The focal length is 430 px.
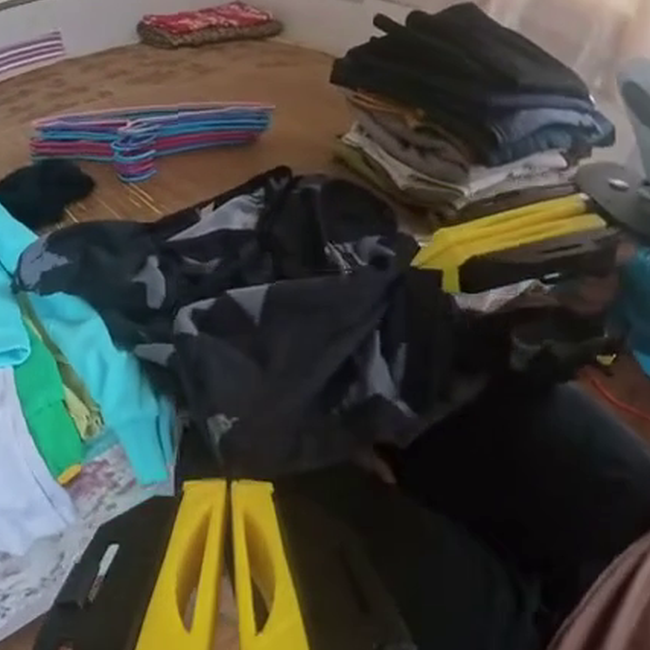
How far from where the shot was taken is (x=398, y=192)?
2.704 ft

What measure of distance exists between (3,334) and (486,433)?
49.4 cm

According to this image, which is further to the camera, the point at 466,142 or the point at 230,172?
the point at 230,172

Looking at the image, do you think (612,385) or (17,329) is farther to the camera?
(612,385)

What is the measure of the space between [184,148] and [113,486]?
0.71m

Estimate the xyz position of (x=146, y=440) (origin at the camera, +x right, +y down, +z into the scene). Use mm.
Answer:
(-171, 105, 379)

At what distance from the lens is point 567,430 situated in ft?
1.25

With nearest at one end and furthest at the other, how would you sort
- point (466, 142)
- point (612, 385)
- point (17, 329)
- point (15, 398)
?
point (15, 398) → point (17, 329) → point (466, 142) → point (612, 385)

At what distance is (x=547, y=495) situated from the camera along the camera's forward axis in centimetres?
34.1

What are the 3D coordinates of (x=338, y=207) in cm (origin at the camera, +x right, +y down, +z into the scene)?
(2.4, -17.9, 67.2)

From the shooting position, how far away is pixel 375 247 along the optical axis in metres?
0.63

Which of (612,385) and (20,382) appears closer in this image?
(20,382)

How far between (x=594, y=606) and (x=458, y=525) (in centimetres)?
12.9

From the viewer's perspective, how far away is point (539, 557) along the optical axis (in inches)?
12.12

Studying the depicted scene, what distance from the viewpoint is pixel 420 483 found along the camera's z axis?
384 millimetres

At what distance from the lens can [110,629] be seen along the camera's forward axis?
0.184 ft

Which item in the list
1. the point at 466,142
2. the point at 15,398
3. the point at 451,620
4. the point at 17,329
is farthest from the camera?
the point at 466,142

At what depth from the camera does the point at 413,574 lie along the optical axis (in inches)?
10.44

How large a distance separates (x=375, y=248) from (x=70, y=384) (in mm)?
438

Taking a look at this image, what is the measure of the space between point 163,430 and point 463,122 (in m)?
0.63

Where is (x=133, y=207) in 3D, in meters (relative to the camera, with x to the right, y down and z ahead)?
(-0.307, -0.215, 0.691)

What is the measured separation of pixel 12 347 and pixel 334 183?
1.749 ft

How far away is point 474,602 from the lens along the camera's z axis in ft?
0.83
